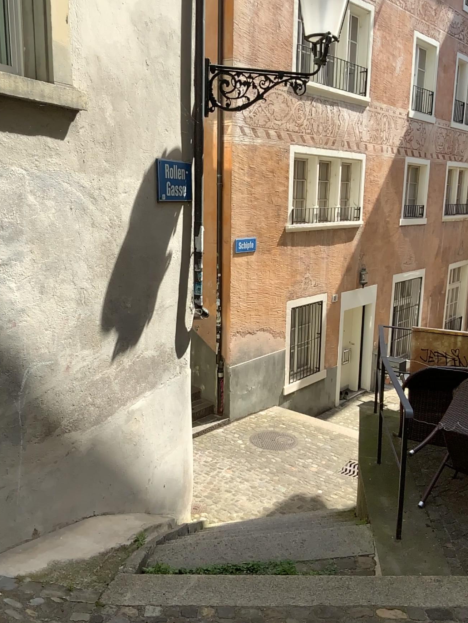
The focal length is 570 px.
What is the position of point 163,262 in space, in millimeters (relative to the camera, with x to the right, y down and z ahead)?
(-533, -370, 4348)

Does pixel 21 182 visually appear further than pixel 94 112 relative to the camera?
No

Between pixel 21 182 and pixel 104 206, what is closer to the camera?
pixel 21 182

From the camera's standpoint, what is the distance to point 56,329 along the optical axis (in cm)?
335

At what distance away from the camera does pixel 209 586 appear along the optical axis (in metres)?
2.96

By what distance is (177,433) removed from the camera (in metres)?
4.84

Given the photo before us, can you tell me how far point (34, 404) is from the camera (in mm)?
3270

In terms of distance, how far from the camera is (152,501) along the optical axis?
4.50 m

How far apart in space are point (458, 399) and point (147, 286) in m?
2.38

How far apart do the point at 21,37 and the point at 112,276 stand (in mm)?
1468

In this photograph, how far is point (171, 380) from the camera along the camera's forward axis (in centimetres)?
471

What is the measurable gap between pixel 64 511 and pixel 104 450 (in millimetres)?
488

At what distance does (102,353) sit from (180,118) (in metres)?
1.90

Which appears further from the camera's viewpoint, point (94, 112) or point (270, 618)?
point (94, 112)

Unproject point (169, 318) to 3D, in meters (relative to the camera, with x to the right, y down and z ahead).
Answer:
(-0.52, 0.06, 4.57)

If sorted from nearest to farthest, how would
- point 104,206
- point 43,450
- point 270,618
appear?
point 270,618 → point 43,450 → point 104,206

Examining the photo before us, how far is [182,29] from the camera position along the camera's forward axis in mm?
4379

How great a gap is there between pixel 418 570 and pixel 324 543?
593 millimetres

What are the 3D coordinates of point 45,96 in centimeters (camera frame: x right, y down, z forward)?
(-95, -108, 291)

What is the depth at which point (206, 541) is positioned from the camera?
12.3ft

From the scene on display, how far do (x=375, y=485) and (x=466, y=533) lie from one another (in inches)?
32.8

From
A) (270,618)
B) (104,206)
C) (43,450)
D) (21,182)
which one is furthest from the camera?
(104,206)

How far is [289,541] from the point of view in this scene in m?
3.61
